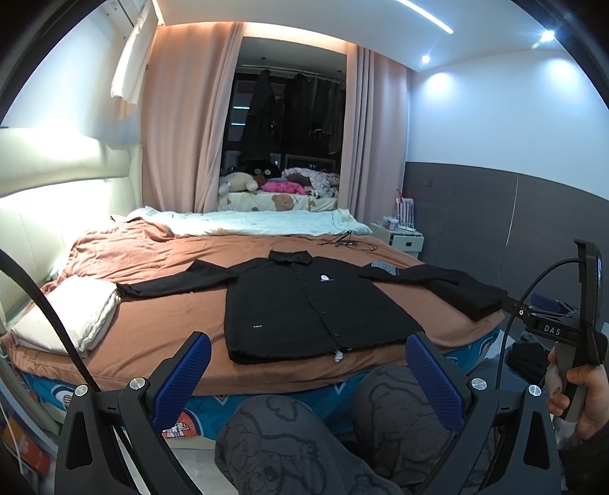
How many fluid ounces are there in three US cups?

Three US cups are equal to 24 US fluid ounces.

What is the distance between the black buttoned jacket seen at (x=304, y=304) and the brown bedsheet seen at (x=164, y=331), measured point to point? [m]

About 0.4 metres.

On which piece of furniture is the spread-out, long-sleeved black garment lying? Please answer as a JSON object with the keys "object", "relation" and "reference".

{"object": "black garment", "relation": "on", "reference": "bed"}

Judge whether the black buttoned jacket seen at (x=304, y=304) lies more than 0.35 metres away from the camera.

Yes.

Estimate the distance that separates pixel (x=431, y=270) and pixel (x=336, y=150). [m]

About 1.9 metres.

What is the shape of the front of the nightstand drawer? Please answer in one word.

Rectangular

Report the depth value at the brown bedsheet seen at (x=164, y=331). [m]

About 0.5 metres.

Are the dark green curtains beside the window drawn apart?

The curtains are drawn apart, but they are pale pink rather than dark green.

